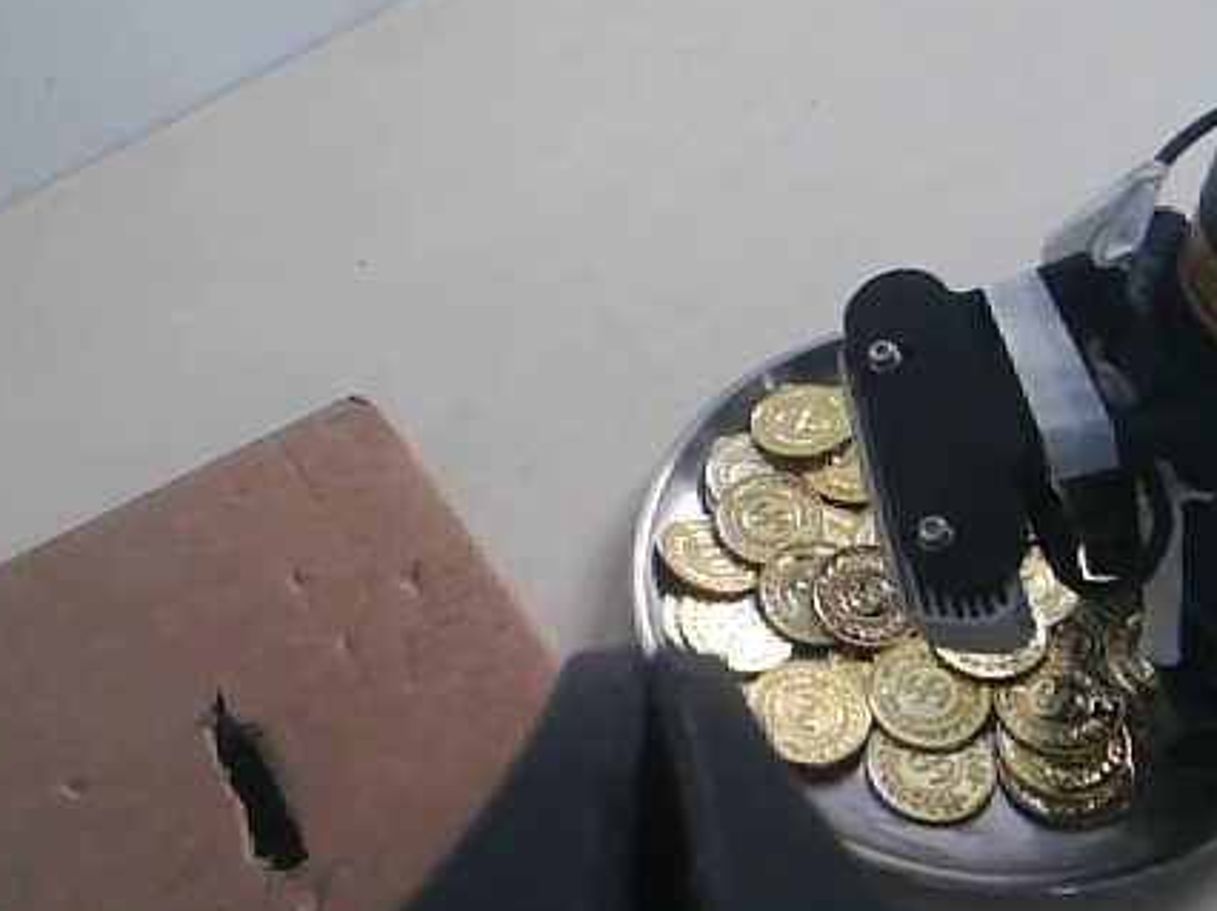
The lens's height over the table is 14.0 in.
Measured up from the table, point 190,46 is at 1.1 in.
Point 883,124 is 0.0 in above the table.
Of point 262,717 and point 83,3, point 262,717 is higher.
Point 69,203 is 0.0 in above the table.
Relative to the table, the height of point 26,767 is 4.2 in.
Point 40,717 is 4.2 in above the table.
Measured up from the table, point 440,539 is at 4.3 in.
